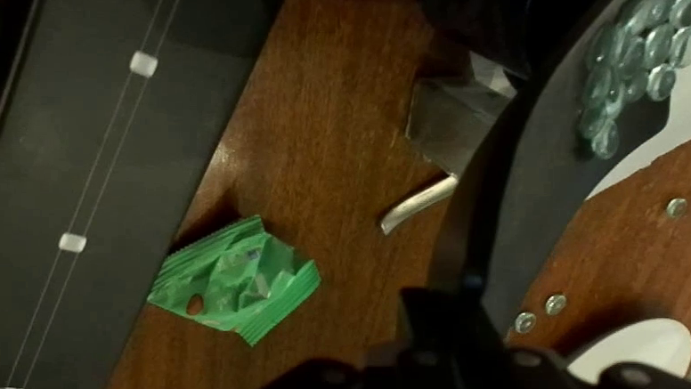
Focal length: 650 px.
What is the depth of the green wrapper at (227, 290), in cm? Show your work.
Real size ~ 6.9 cm
Endpoints: (200, 324), (272, 235)
Size in pixels = sqrt((272 - 200)**2 + (324 - 235)**2) = 114 px
Depth = focal length * real size / size in pixels = 650 * 6.9 / 114 = 39.3 cm
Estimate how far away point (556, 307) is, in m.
0.577
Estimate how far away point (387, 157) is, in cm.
41.6
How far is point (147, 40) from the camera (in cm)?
25.6
